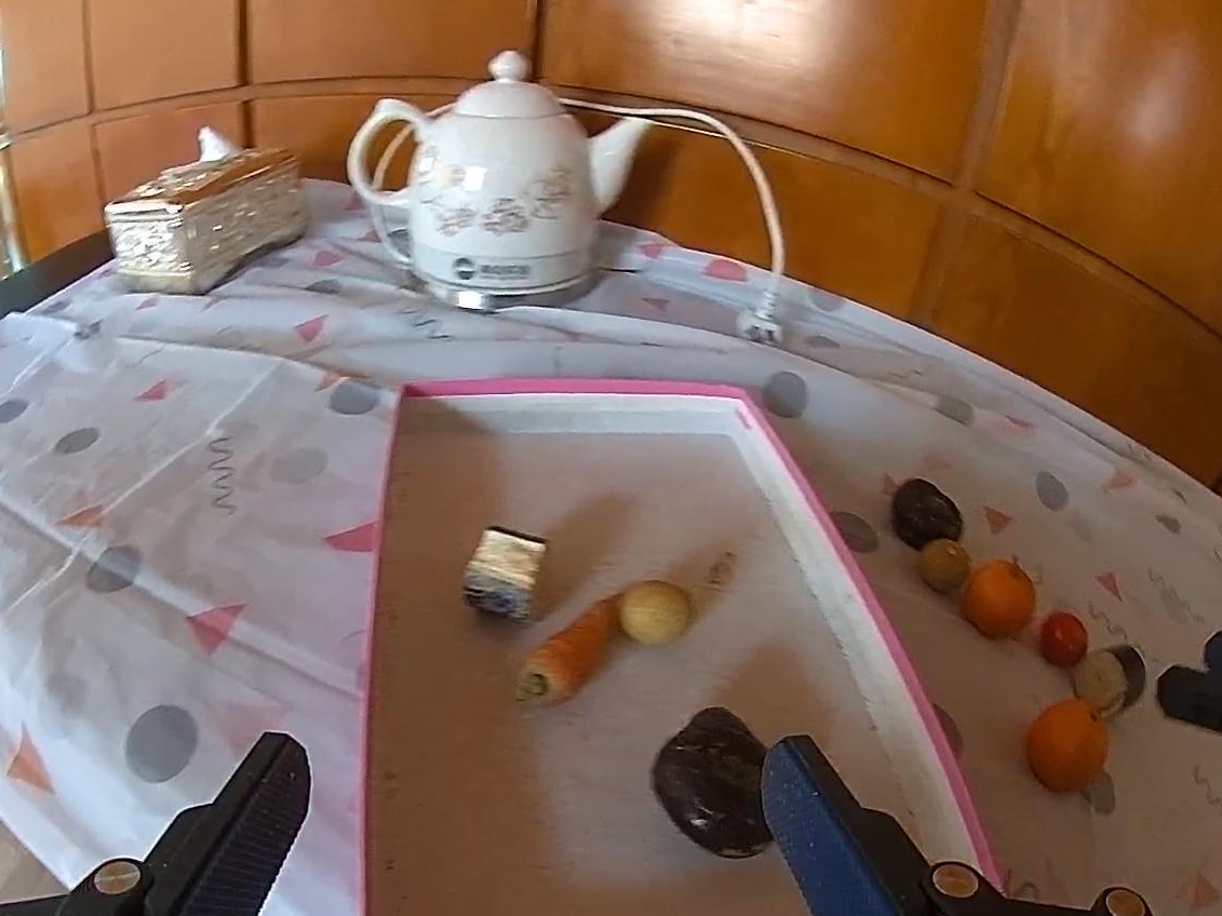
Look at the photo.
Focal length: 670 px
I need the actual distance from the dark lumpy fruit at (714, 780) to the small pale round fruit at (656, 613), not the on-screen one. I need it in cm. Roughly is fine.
7
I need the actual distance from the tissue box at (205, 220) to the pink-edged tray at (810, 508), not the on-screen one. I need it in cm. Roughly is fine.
53
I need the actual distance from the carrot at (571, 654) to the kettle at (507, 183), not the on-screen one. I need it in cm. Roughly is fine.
35
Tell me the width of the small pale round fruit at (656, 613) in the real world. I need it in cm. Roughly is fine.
3
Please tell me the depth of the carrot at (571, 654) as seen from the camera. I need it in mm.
225
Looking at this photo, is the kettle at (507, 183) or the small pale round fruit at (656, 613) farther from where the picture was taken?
kettle
